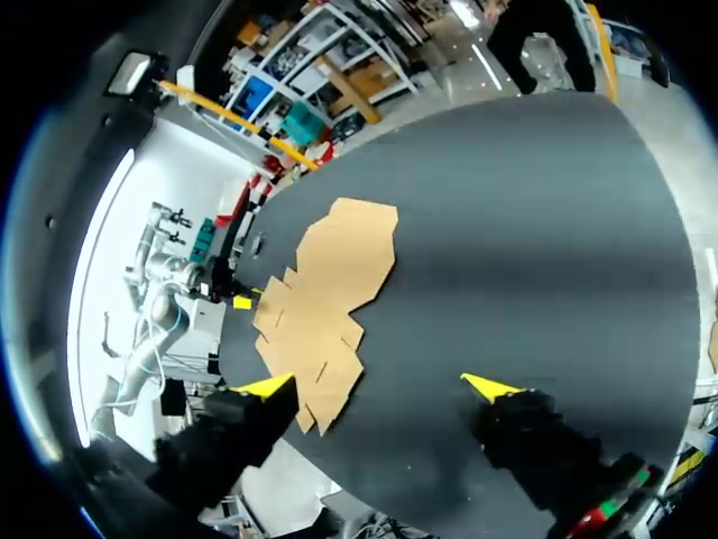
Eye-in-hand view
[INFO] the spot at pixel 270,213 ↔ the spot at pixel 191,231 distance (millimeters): 2682
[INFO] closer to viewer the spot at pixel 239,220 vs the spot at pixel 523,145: spot at pixel 523,145
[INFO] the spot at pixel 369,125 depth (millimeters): 2097
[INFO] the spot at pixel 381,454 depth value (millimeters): 250
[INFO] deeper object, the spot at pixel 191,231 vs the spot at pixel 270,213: spot at pixel 191,231
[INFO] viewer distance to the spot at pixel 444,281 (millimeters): 274
